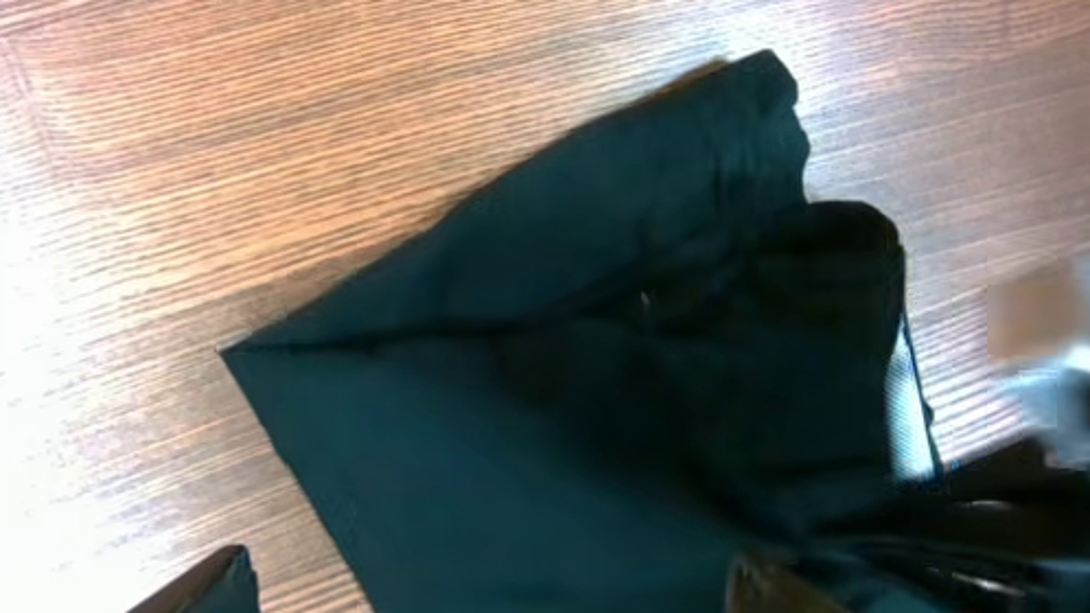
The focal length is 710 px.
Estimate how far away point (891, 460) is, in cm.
38.5
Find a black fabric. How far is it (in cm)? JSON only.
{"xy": [572, 401], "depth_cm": 31.6}
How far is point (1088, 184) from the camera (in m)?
0.403
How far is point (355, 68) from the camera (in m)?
0.263
